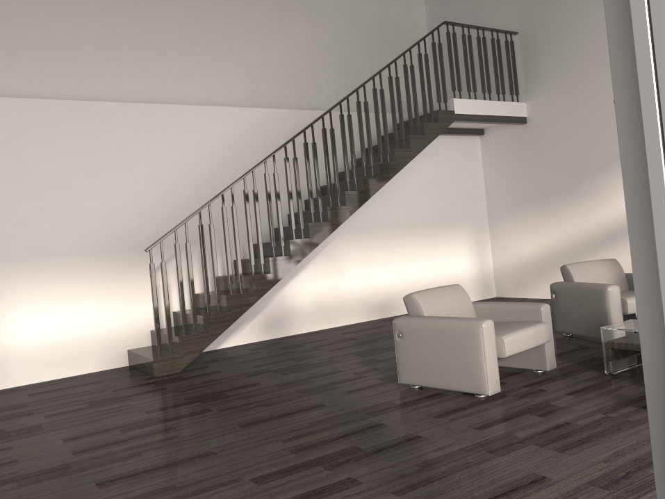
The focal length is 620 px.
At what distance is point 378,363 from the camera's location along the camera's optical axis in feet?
18.9

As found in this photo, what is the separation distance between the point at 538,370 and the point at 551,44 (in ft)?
19.1

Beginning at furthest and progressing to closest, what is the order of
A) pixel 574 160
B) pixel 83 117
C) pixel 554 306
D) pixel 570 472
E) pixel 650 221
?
pixel 574 160
pixel 83 117
pixel 554 306
pixel 570 472
pixel 650 221

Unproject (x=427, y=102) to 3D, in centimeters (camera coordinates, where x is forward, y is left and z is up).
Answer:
(1090, -170, 263)

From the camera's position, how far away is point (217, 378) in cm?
582

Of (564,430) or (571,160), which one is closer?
(564,430)

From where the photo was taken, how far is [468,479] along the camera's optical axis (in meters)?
2.92

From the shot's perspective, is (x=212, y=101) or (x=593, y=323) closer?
(x=593, y=323)

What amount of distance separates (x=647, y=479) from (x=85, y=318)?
18.9 ft

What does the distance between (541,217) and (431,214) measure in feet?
5.42

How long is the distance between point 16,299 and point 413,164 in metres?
5.67

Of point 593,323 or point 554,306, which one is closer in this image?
point 593,323

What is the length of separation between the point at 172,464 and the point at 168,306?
2901 mm

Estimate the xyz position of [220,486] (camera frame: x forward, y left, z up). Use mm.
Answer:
(3147, 562, -1188)

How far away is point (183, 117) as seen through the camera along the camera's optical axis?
7.45 m

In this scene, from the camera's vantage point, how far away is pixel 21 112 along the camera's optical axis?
6508 mm

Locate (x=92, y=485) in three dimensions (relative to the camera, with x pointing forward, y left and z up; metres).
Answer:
(3.34, 1.28, -1.25)

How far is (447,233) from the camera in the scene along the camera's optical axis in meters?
9.68

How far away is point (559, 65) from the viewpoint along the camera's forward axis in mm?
8729

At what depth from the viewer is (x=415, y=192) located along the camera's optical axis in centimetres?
936

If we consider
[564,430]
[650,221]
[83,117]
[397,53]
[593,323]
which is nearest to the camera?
[650,221]

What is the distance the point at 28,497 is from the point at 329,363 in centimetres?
315

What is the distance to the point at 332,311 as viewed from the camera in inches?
334
